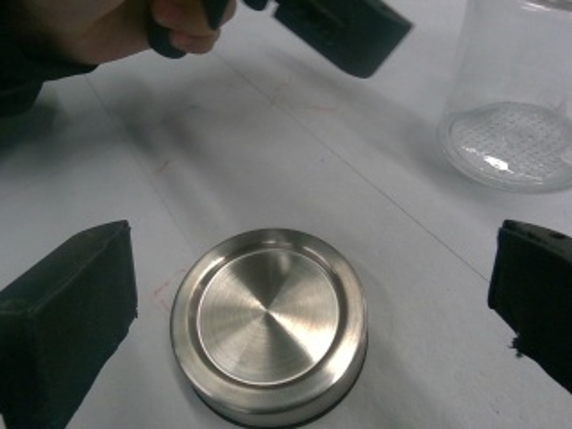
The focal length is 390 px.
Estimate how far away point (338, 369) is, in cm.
12.6
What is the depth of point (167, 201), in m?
0.21
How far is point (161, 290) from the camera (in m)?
0.17
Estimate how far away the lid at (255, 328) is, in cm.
13.9
